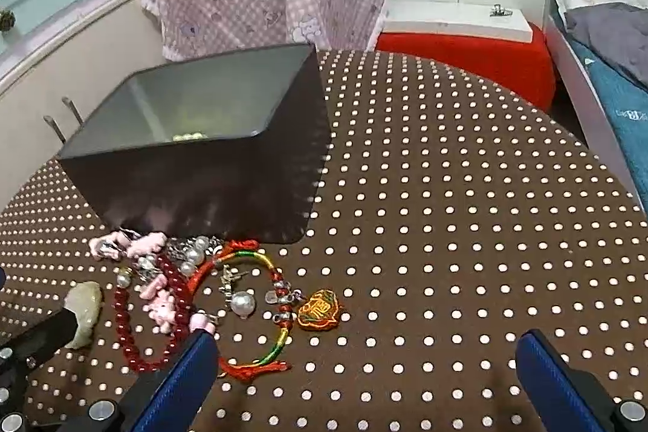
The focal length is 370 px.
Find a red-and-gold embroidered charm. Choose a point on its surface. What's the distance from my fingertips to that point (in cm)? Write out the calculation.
Where the fingertips would meet: at (368, 332), depth ≈ 12.9 cm
Red-and-gold embroidered charm: at (318, 314), depth ≈ 15.2 cm
Ahead = object depth − fingertip depth = 15.2 − 12.9 = 2.3 cm
Right of the fingertips ≈ -2.1 cm
Down from the fingertips ≈ -0.1 cm
Straight-line distance = √(ahead² + right² + down²) = √(2.3² + (-2.1)² + (-0.1)²) = 3.1 cm
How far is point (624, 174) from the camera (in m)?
0.642
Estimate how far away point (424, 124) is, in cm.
24.0
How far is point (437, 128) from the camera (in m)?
0.236
